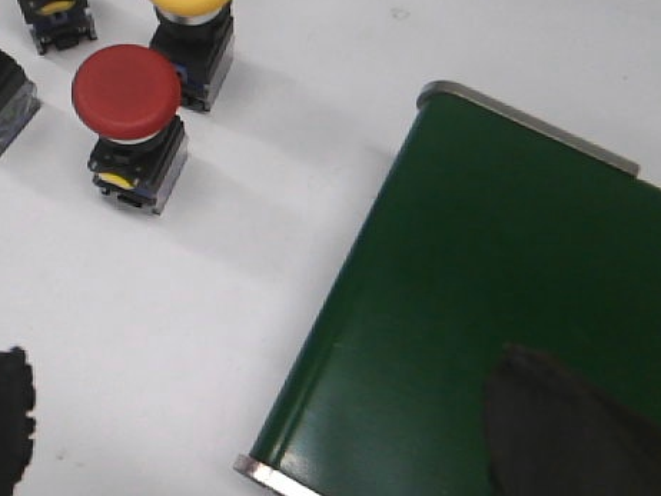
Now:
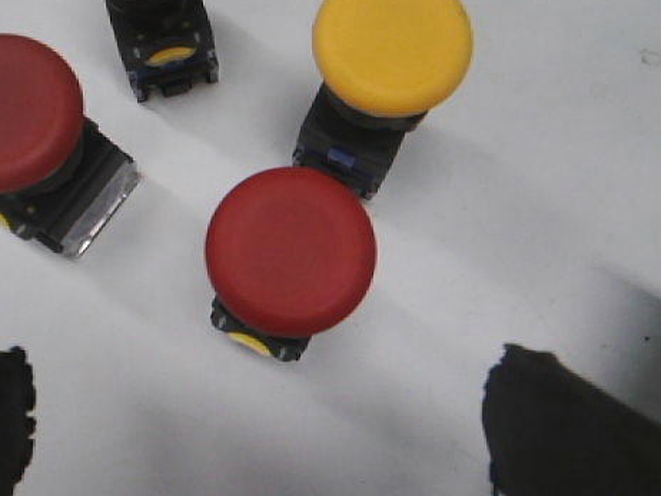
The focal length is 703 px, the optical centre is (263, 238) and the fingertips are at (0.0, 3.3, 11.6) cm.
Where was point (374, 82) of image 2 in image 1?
out of view
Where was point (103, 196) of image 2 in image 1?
[13, 106]
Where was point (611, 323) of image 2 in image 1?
[376, 181]
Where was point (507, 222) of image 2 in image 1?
[305, 121]
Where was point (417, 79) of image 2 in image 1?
out of view
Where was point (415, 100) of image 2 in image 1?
[204, 4]
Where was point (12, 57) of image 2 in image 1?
out of view
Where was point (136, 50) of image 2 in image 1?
[31, 3]
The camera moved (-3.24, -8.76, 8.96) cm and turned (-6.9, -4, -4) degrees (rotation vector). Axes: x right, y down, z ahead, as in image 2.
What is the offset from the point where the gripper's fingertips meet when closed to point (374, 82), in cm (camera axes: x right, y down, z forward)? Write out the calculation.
In image 1: out of view, so can't triangulate
Estimated depth ~ 16.3 cm
Right of the camera = (x - centre x) * depth / focal length = (374 - 263) * 16.3 / 703 = 2.6 cm
Down from the camera = (y - centre y) * depth / focal length = (82 - 238) * 16.3 / 703 = -3.6 cm
From the fingertips = (right, down, depth) - fingertips = (2.6, -3.6, 16.3) - (0.0, 3.3, 11.6) = (2.6, -6.9, 4.7) cm
If I closed now, would that point be between the fingertips? no
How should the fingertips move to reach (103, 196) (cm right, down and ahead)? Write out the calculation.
In image 1: (13, 106)
Lens distortion: small
Corrected for the turn = (13, 106) rotated by (6.9, 4, 4) degrees = (73, 4)
Disparity in y = 4 - 196 = -192 px
Pixels from centre = 4 - 238 = -234 px
Depth = (focal length * move down - pixels from centre * move ahead) / disparity = (703 * (-8.76) - (-234) * 8.96) / (-192) = (-6158.28 - (-2096.64)) / (-192) = -4061.64 / (-192) = 21.2 cm
Right of the camera = (x - centre x) * depth / focal length = (103 - 263) * 21.2 / 703 = -4.8 cm
Down from the camera = (y - centre y) * depth / focal length = (196 - 238) * 21.2 / 703 = -1.3 cm
From the fingertips = (right, down, depth) - fingertips = (-4.8, -1.3, 21.2) - (0.0, 3.3, 11.6) = (-4.8, -4.6, 9.6) cm
If I closed now, would that point be between the fingertips? no
